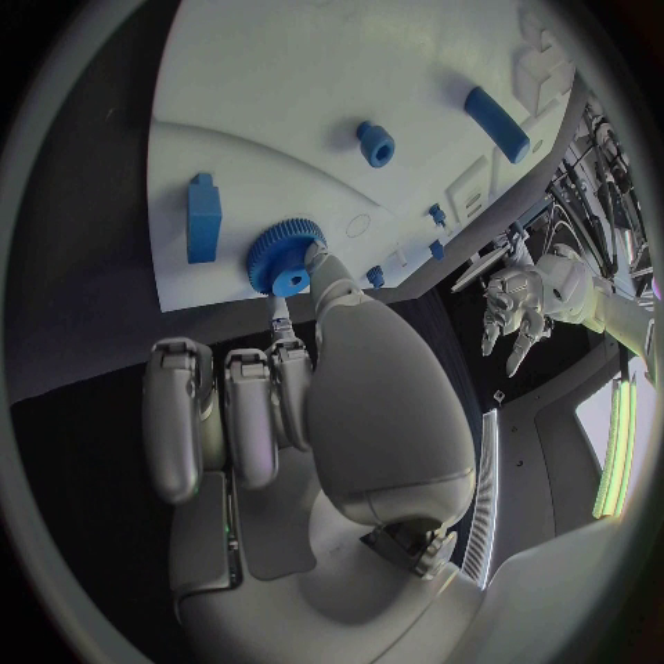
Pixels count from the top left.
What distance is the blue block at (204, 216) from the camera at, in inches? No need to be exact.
approx. 2 inches
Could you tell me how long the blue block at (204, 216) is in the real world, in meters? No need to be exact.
approx. 0.03 meters
